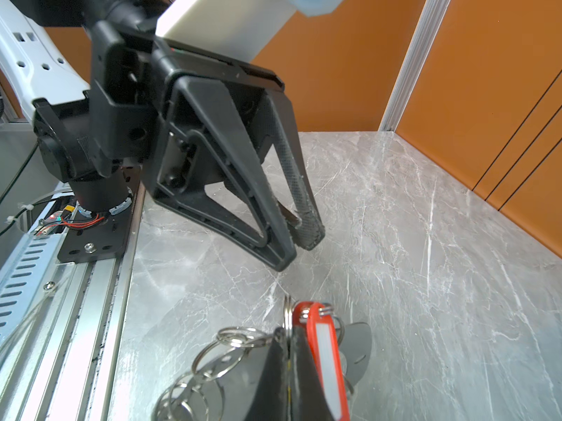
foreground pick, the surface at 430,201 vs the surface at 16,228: surface at 16,228
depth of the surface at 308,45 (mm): 593
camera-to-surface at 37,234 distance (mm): 328
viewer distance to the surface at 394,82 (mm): 729
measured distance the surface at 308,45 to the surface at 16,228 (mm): 653
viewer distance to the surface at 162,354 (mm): 247
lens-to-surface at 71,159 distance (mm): 268
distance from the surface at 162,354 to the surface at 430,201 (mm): 532
